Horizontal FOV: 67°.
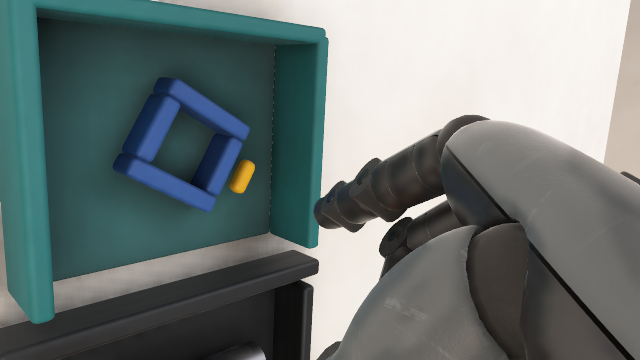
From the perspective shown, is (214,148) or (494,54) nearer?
(214,148)

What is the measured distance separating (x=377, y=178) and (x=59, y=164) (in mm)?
176

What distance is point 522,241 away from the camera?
82 millimetres

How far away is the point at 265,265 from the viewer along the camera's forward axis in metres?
0.335

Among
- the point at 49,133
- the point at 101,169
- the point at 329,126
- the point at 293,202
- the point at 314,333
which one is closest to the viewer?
the point at 49,133

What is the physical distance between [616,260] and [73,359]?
283mm

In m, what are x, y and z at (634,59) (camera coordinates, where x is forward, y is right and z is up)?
(2.025, 1.309, 0.502)

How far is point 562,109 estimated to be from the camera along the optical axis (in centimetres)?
73.2

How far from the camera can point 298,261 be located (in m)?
0.346

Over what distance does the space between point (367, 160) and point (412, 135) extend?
6.8 centimetres

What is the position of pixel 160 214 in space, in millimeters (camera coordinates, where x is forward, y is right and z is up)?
(295, -97, -21)

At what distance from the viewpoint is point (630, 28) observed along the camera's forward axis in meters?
2.024

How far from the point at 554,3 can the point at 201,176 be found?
0.567 m

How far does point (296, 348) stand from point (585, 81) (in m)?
0.676

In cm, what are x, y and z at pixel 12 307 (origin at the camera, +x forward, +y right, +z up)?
(25.0, -15.8, -6.5)

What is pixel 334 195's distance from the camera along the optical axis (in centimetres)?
19.4

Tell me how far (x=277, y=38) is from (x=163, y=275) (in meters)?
0.163

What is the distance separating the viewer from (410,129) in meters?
0.467

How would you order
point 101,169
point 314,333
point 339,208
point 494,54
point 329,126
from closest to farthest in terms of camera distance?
1. point 339,208
2. point 101,169
3. point 329,126
4. point 314,333
5. point 494,54

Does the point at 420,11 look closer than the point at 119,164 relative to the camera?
No

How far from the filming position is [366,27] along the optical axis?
39.9 centimetres

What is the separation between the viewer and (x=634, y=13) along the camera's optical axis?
2.009 m
